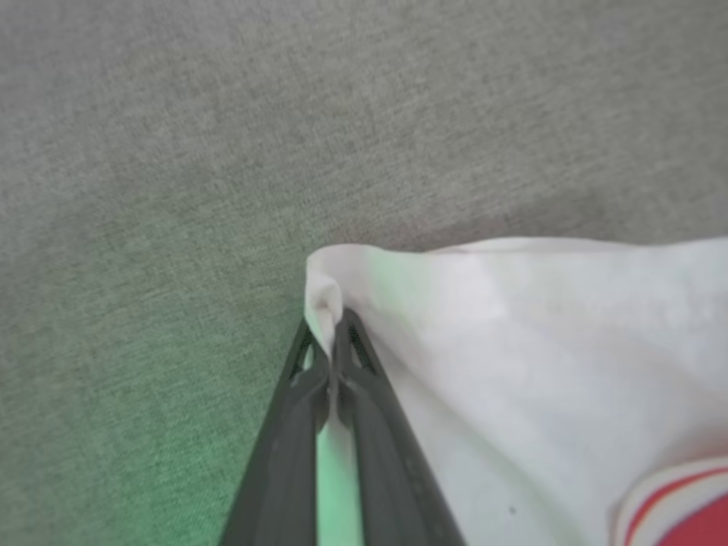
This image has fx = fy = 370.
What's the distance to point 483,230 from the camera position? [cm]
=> 12.3 cm
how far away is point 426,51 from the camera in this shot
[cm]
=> 12.1 cm
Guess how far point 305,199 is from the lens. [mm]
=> 116 mm
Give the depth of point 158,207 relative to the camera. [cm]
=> 10.9 cm
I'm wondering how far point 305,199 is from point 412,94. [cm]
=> 4.9 cm
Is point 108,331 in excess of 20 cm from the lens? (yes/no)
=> No
